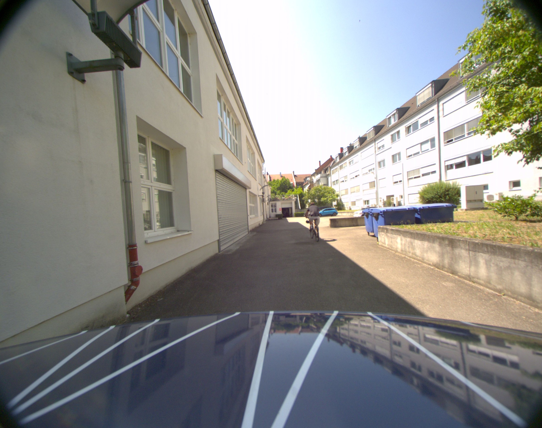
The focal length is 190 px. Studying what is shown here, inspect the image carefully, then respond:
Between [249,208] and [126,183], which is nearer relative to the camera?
[126,183]

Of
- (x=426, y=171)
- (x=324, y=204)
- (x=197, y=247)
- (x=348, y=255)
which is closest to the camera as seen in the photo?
(x=197, y=247)

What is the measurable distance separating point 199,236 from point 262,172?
21.0 meters

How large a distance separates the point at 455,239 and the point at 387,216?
2.61 metres

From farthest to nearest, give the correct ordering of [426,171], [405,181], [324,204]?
[324,204] > [405,181] > [426,171]

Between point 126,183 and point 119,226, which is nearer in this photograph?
point 119,226

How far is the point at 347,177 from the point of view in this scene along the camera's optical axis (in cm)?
4381

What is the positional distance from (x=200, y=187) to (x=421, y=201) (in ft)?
78.7

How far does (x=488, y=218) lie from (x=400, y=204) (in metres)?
21.3

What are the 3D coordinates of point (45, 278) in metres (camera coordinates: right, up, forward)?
(-2.29, -0.63, 1.92)

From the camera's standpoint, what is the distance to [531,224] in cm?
553

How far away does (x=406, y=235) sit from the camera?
207 inches

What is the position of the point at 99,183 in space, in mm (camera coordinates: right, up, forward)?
(-2312, 433, 2549)

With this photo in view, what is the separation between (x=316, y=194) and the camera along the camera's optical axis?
4861 cm

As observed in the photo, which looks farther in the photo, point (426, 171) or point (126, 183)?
point (426, 171)

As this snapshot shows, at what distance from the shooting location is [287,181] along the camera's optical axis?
244 feet

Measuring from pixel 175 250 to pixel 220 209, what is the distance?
3.56 meters

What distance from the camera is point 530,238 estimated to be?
382 cm

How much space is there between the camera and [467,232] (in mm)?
4936

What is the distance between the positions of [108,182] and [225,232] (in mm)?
5795

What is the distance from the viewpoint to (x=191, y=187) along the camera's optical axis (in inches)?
211

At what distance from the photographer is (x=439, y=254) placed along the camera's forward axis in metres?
4.00

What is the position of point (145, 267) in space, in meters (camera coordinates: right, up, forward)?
(-2.30, -0.93, 3.45)
